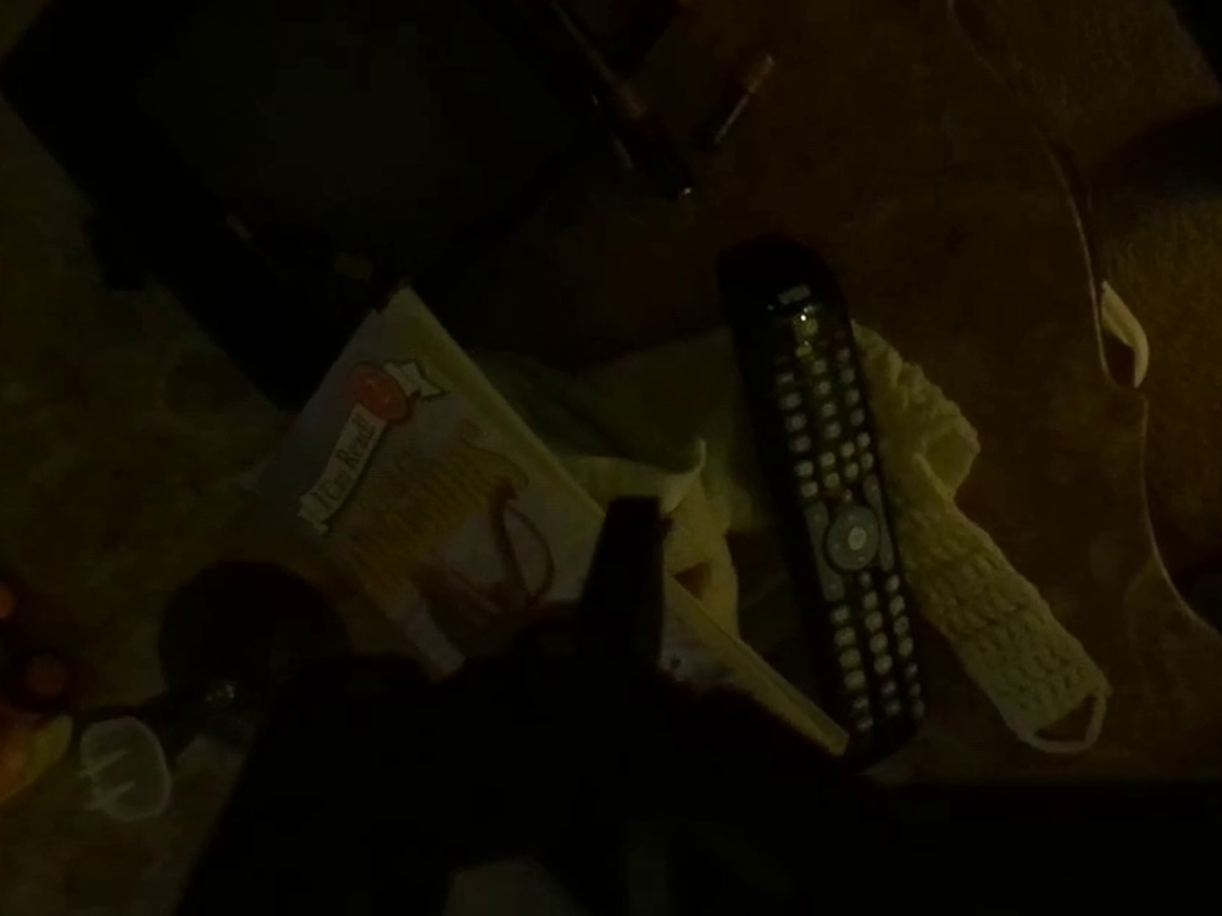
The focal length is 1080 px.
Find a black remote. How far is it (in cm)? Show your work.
Location: (796, 347)
Edge pixels: (769, 238), (890, 751)
Size in pixels = √((890 - 769)² + (751 - 238)²) = 527 px
Actual size ≈ 20.7 cm
Depth = focal length × actual size / size in pixels = 1080 × 20.7 / 527 = 42.4 cm
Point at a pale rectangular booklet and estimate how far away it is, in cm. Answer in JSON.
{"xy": [443, 509], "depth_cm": 41.1}
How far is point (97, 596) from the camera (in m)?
0.51
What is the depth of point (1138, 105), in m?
0.91
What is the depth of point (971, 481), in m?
0.44
